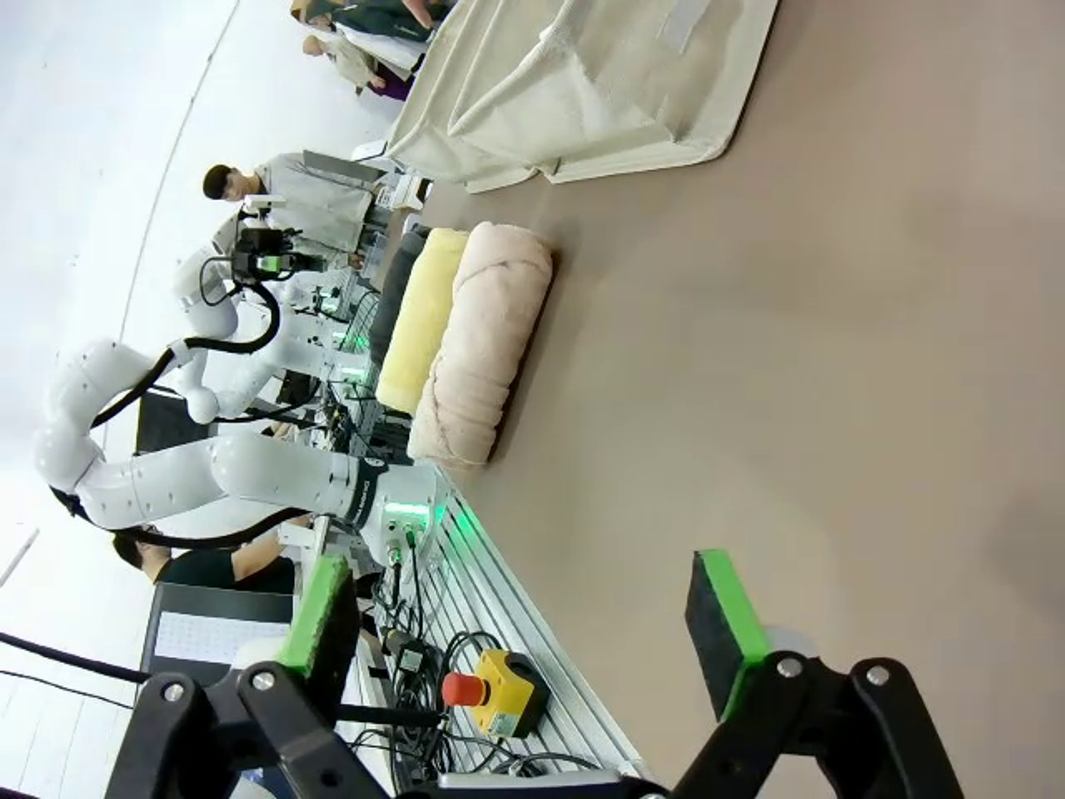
The straight-line distance between the peach-pink towel at pixel (485, 342) and the emergency stop button at pixel (480, 688) is 37.3 cm.
In real life, the peach-pink towel at pixel (485, 342) is about 21.3 cm long.
From where the picture was taken, the peach-pink towel at pixel (485, 342) is about 48.6 cm away.
In this image, the depth of the emergency stop button at pixel (480, 688) is roughly 60.1 cm.
Side to side, the width of the peach-pink towel at pixel (485, 342) is about 7.1 cm.
